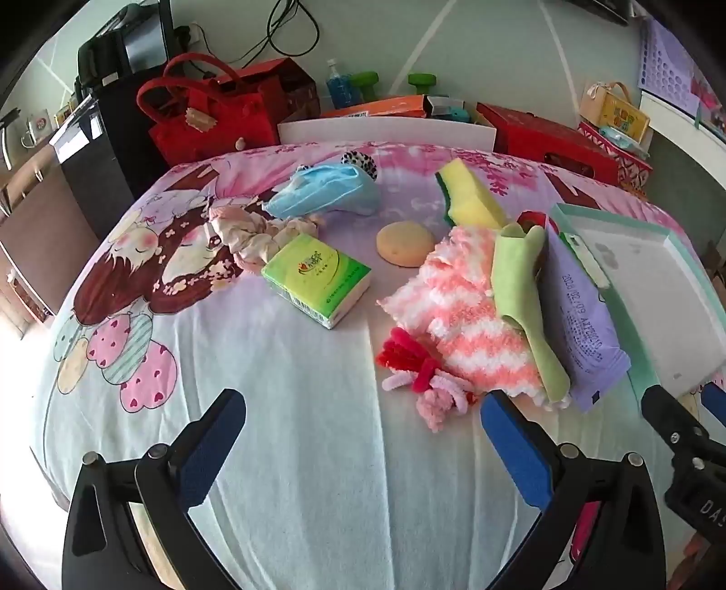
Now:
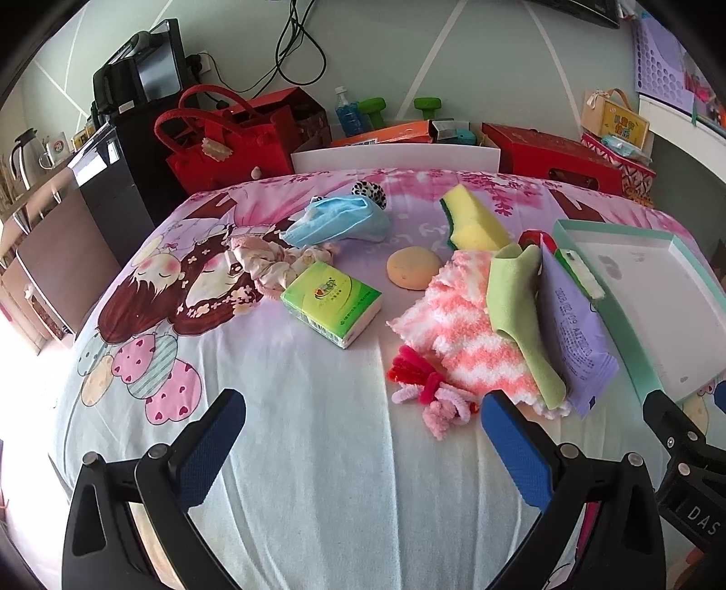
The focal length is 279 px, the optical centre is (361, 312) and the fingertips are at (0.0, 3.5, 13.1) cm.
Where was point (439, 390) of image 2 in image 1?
[435, 378]
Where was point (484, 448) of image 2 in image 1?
[481, 441]
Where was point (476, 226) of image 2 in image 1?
[476, 202]
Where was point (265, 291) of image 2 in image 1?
[245, 266]
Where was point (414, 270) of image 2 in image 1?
[406, 246]
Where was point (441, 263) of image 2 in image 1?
[435, 239]
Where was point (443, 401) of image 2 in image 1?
[439, 390]
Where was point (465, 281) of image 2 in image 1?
[467, 260]
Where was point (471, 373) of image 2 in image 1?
[469, 360]
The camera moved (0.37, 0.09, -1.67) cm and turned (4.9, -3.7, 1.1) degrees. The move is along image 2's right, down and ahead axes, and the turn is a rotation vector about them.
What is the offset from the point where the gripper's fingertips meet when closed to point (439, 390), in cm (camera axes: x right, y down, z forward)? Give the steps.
Match in image 1: (435, 378)
Lens distortion: small
Corrected for the turn = (435, 378) rotated by (-4.9, 3.7, -1.1) degrees = (458, 404)
Shift in x = 458 − 439 = 19 px
Pixels from centre = 458 − 361 = 97 px
Depth = (focal length × move right − pixels from centre × move ahead) ÷ shift = (279 × 0.37 − 97 × (-1.67)) ÷ 19 = (103.23 − (-161.99)) ÷ 19 = 265.22 ÷ 19 = 14.0 cm
Right of the camera ≈ 4.1 cm
Down from the camera ≈ 4.1 cm
From the fingertips = (right, down, depth) − fingertips = (4.1, 4.1, 14.0) − (0.0, 3.5, 13.1) = (4.1, 0.6, 0.9) cm
Between the fingers? maybe
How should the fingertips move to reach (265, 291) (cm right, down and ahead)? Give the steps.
Match in image 1: (245, 266)
Lens distortion: small
Corrected for the turn = (245, 266) rotated by (-4.9, 3.7, -1.1) degrees = (266, 293)
Shift in y = 293 − 291 = 2 px, too small to triangulate
Depth by eye ≈ 22.2 cm
Right of the camera ≈ -8.0 cm
Down from the camera ≈ -1.7 cm
From the fingertips = (right, down, depth) − fingertips = (-8.0, -1.7, 22.2) − (0.0, 3.5, 13.1) = (-8.0, -5.2, 9.1) cm
Between the fingers? no
